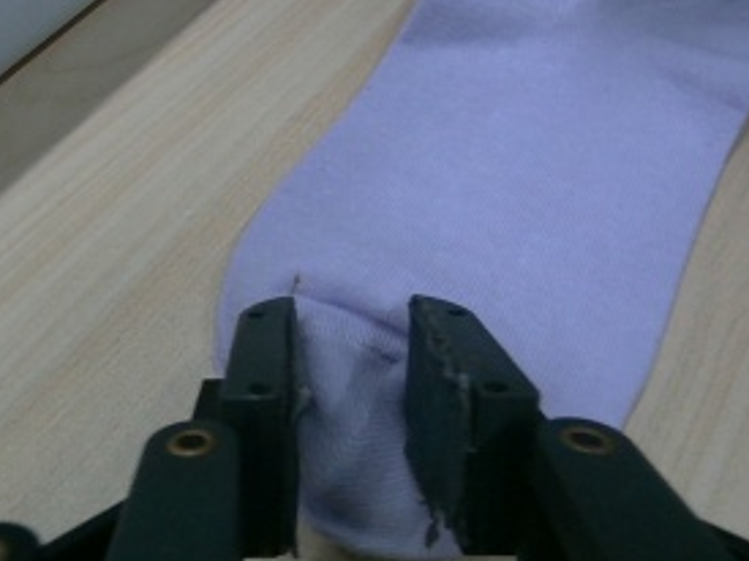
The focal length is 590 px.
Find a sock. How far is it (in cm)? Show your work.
Location: (499, 189)
Opposite edges: (335, 128), (670, 304)
Apparent size = sqrt((670 - 335)**2 + (304 - 128)**2) = 378 px
Real size ~ 8.5 cm
Distance = focal length * real size / apparent size = 590 * 8.5 / 378 = 13.3 cm
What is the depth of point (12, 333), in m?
0.130
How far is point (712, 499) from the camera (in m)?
0.105
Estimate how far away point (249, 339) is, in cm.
8.6
